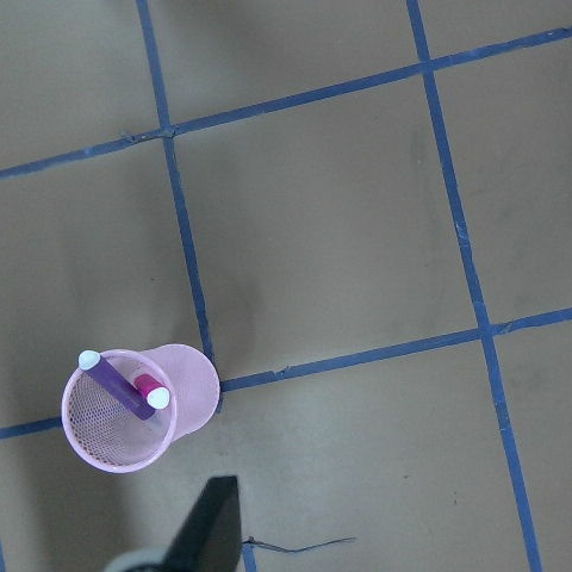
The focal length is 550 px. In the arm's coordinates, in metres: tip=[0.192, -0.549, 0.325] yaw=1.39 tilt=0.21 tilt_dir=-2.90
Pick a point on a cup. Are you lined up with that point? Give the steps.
Cup: pixel (99, 434)
Spot straight below the gripper: (413, 382)
Gap right in the picture ~ -0.247 m
Gap up in the picture ~ -0.031 m
Picture right, in the arm's axes = (cos(yaw), sin(yaw)) = (cos(1.39), sin(1.39)) = (0.180, 0.984)
Picture up, in the arm's axes = (-sin(yaw), cos(yaw)) = (-0.984, 0.180)
Move = gap right * picture right + gap up * picture up = -0.247 * (0.180, 0.984) + (-0.031) * (-0.984, 0.180) = (-0.014, -0.249) m
Target = tip + move = (0.192, -0.549) + (-0.014, -0.249) = (0.178, -0.798) m
Distance to move = sqrt((-0.014)**2 + (-0.249)**2) = 0.249 m
Lined up (within 0.02 m)? 0.249 >= 0.02, so no
